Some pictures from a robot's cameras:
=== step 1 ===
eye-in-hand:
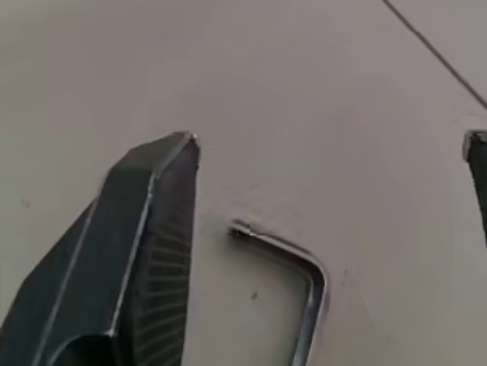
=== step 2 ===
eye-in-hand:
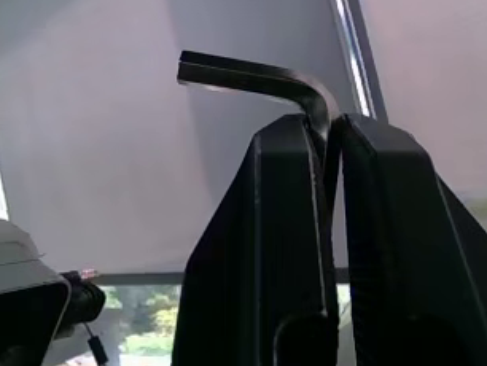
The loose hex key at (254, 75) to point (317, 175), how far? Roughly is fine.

3 centimetres

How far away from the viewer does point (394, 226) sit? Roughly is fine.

7 centimetres

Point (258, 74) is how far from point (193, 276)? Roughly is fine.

4 centimetres

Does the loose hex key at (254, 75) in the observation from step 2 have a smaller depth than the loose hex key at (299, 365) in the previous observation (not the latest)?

Yep

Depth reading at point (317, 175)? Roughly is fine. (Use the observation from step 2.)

8 centimetres

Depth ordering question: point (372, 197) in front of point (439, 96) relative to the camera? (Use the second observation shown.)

Yep

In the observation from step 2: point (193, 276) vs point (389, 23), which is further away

Point (389, 23)

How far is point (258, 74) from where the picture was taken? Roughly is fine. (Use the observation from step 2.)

10 centimetres

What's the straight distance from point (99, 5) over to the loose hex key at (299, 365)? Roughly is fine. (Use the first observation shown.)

10 centimetres

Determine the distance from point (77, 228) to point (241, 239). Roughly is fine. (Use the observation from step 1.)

7 centimetres

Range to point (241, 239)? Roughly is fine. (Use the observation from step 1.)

14 centimetres

